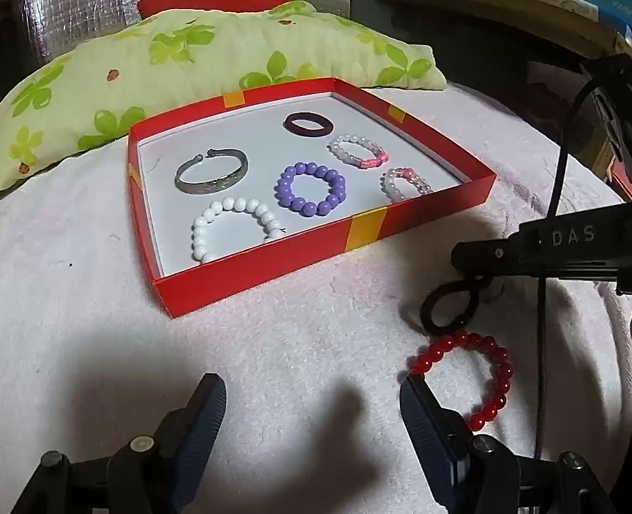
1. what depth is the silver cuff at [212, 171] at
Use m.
Approx. 0.268m
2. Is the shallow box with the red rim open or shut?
Open
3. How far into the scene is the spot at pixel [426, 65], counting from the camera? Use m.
Approx. 0.476m
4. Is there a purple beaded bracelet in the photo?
Yes, there is.
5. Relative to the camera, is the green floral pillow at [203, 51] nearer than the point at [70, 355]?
No
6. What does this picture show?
Black robot grippers reach over a pale cloth where a red beaded bracelet lies near a red-rimmed tray holding several other bracelets, with a floral pillow behind.
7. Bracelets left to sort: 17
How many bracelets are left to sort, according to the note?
There are 17 bracelets left to sort.
